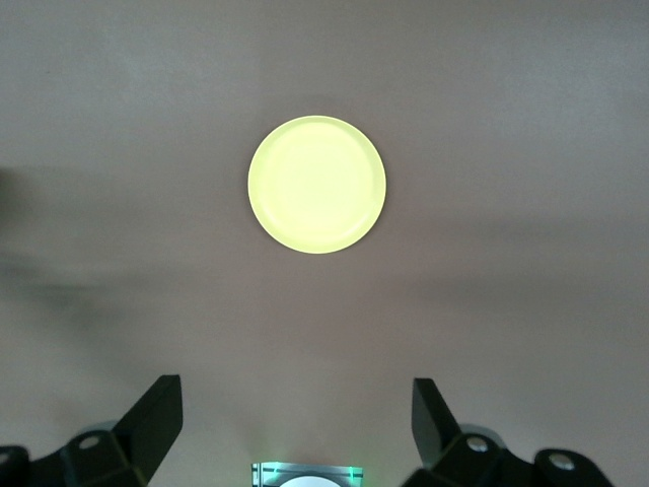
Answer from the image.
1. TCP to the yellow plate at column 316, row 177, side/vertical/depth components (cm)? Roughly is fine. Number only. Count right and up and forward as positive.
[0, 11, 38]
